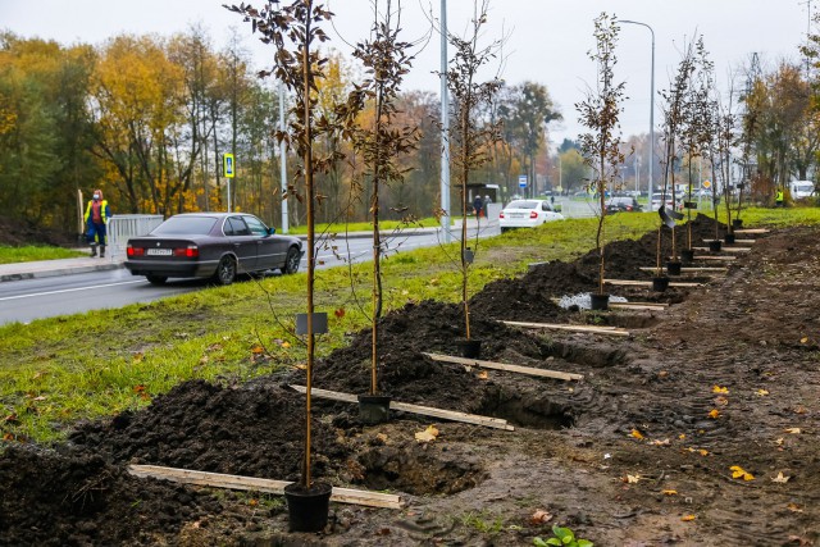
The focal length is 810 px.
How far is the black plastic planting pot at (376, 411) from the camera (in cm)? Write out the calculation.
Opposite edges: (358, 409), (390, 409)
Physical size ≈ 22.5 cm
Size in the image = 390 - 358 = 32 px
Distance from the camera = focal length × physical size / size in the image = 810 × 22.5 / 32 = 569.5 cm
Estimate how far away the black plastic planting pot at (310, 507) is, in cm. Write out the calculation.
Opposite edges: (315, 481), (315, 532)
Physical size ≈ 24.6 cm
Size in the image = 532 - 481 = 51 px
Distance from the camera = focal length × physical size / size in the image = 810 × 24.6 / 51 = 390.7 cm
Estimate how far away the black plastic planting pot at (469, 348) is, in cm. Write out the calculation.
Opposite edges: (456, 344), (481, 344)
Physical size ≈ 23.9 cm
Size in the image = 481 - 456 = 25 px
Distance from the camera = focal length × physical size / size in the image = 810 × 23.9 / 25 = 774.4 cm
